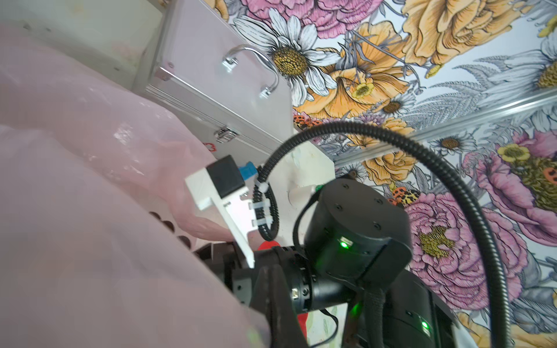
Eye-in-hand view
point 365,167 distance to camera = 93.5 centimeters
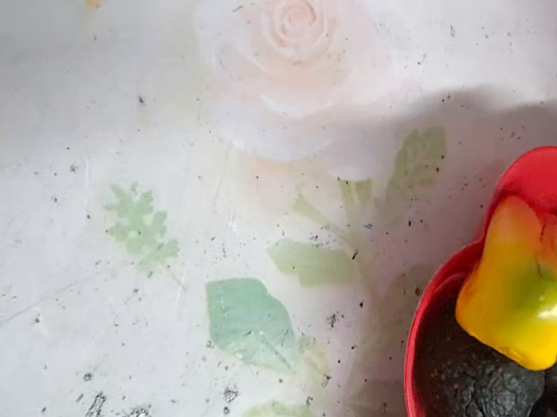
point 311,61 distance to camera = 24.8 centimeters
